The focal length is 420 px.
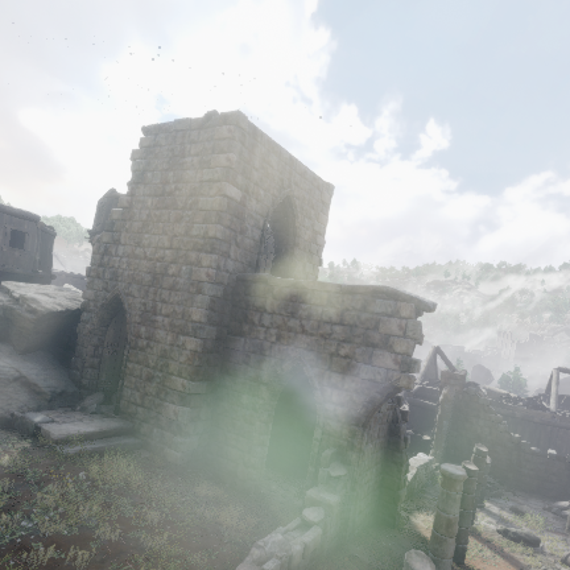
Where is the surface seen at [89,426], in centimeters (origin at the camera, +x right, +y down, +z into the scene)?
(-567, 415, 1234)

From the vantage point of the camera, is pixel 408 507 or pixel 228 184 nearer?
pixel 228 184

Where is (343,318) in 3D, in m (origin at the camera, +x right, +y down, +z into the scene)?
(1.57, 0.91, 11.06)

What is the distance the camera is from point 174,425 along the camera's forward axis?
12.3 meters

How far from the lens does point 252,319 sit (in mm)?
12749

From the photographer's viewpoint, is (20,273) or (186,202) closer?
(186,202)

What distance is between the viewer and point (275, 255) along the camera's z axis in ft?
59.9

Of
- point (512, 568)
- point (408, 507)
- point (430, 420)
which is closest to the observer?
point (512, 568)

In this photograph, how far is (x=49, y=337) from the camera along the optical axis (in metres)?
16.0

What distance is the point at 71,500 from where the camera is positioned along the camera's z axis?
345 inches

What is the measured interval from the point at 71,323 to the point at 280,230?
9.21 meters

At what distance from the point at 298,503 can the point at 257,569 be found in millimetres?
5578

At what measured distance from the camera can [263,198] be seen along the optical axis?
14115 mm

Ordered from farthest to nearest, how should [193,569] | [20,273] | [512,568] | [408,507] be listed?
[20,273], [408,507], [512,568], [193,569]

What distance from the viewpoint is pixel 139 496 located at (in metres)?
9.79

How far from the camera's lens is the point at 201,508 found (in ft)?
31.8

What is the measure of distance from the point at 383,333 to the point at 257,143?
23.8ft

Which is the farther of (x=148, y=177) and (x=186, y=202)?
(x=148, y=177)

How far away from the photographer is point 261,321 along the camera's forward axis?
12546mm

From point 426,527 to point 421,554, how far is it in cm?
908

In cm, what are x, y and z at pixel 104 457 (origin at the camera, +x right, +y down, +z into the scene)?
(-452, 436, 1058)

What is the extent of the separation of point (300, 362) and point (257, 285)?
9.09 ft

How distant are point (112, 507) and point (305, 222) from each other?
11.2 meters
